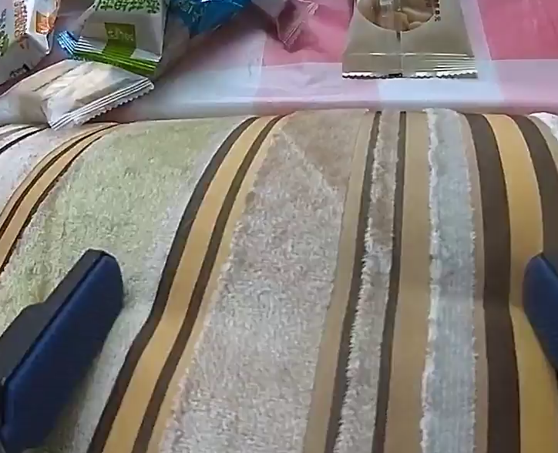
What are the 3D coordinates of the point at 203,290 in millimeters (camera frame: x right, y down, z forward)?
(-18, 16, 113)

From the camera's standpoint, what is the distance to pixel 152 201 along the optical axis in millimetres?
131

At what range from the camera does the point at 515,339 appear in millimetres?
97

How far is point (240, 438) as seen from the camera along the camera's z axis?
88 millimetres

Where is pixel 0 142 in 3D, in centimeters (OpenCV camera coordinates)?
(-11.8, -2.9, 17.3)

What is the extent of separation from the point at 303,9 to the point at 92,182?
0.454 feet

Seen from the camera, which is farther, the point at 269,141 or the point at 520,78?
the point at 520,78

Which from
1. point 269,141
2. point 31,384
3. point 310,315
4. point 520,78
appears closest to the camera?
point 31,384

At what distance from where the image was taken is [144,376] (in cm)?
10.0

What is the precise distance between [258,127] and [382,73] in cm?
8.5

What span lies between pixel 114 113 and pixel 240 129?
10.0 centimetres

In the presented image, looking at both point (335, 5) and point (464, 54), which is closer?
point (464, 54)

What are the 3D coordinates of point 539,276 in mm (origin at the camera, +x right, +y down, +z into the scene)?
(58, 14, 96)

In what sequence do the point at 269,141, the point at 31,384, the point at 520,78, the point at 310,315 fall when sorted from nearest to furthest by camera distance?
the point at 31,384 < the point at 310,315 < the point at 269,141 < the point at 520,78

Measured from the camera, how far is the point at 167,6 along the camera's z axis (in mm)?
209

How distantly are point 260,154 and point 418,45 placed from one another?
114mm

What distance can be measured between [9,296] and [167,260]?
4.9 centimetres

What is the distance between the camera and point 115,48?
21.2 cm

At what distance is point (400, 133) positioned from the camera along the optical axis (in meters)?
0.139

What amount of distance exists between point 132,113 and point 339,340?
0.166 meters

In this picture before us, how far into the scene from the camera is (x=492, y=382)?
3.62 inches

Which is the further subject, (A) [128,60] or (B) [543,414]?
(A) [128,60]

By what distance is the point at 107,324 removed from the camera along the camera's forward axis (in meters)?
0.107
